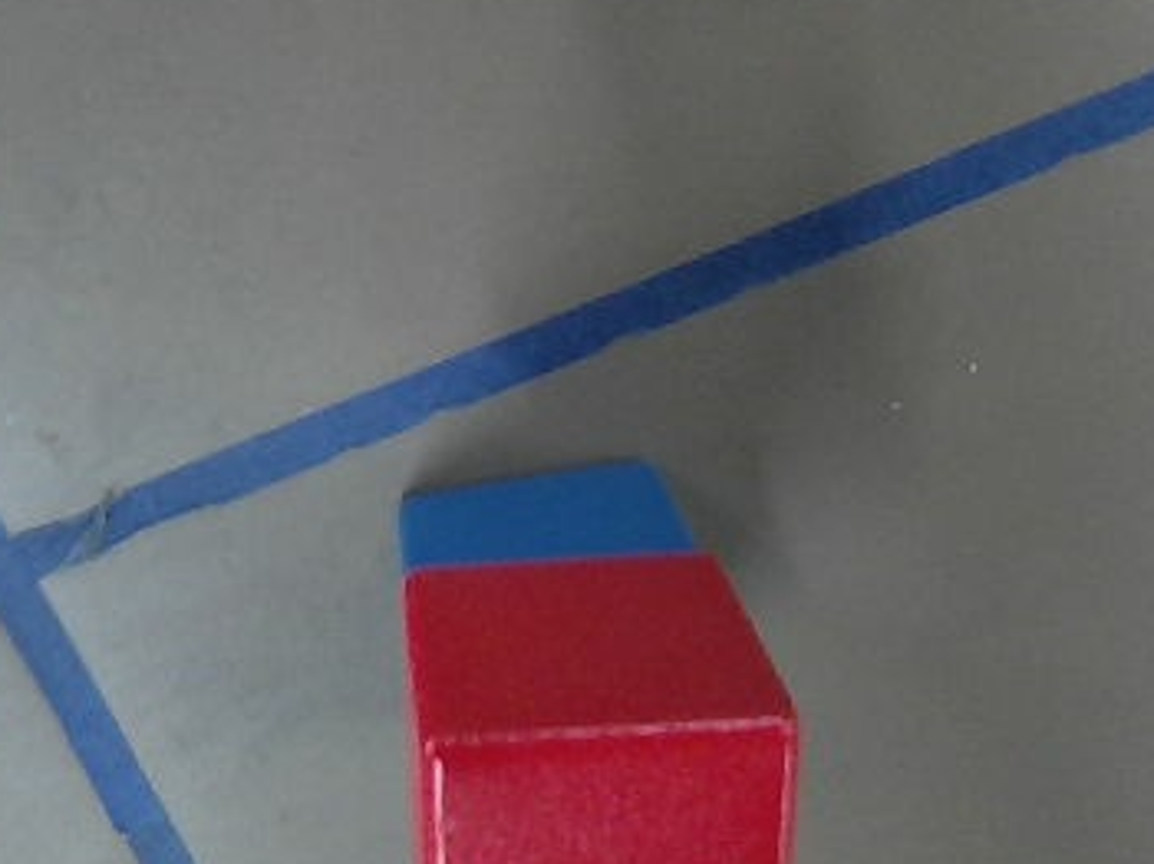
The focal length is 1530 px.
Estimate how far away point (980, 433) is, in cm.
29.0
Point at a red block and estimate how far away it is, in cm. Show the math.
Location: (601, 704)
Edge pixels: (421, 804), (793, 783)
Apparent span = √((793 − 421)² + (804 − 783)²) = 373 px
Actual span ≈ 4.8 cm
Distance = focal length × actual span / apparent span = 1530 × 4.8 / 373 = 19.7 cm
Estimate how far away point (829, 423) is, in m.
0.287
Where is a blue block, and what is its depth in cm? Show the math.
Location: (595, 512)
Edge pixels: (400, 523), (673, 506)
Apparent span = √((673 − 400)² + (523 − 506)²) = 274 px
Actual span ≈ 4.9 cm
Distance = focal length × actual span / apparent span = 1530 × 4.9 / 274 = 27.4 cm
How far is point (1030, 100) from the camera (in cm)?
26.8
